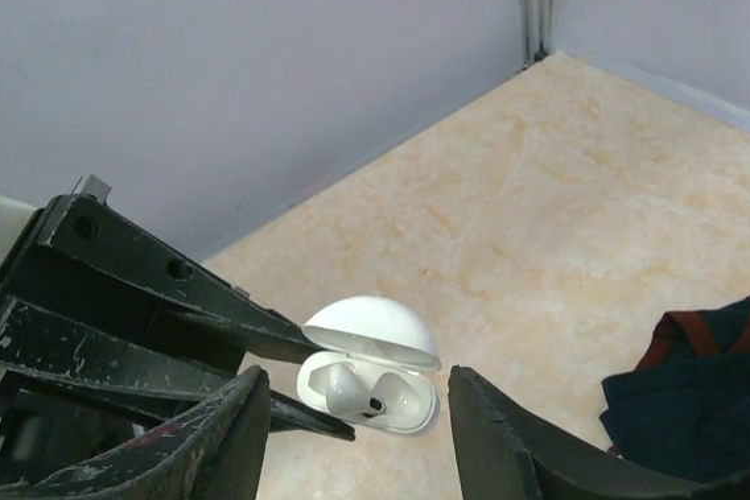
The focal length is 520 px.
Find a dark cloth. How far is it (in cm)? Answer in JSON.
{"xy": [707, 406], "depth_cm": 37.5}
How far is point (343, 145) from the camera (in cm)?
75.2
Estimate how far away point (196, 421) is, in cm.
10.0
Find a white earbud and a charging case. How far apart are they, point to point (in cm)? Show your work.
White earbud: at (347, 396), depth ≈ 16.2 cm
Charging case: at (371, 334), depth ≈ 15.8 cm
Difference in the image plane ≈ 2.1 cm
Depth difference = 16.2 − 15.8 = 0.4 cm
Total distance = √(difference in the image plane² + depth difference²) = √(2.1² + 0.4²) = 2.1 cm
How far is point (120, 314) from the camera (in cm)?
19.2
